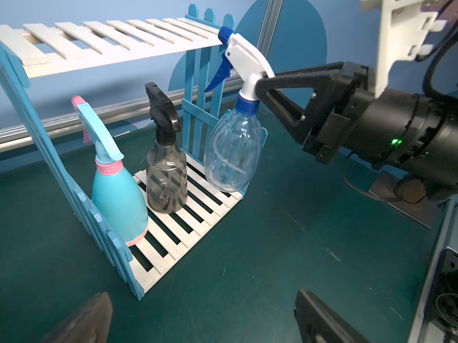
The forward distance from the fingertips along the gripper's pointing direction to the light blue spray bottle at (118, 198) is 152mm.
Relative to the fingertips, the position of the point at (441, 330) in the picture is lower.
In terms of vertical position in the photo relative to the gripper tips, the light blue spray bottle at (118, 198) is further up.
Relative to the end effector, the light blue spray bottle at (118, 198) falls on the left.
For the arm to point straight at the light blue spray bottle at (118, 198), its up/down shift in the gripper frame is 38mm down.
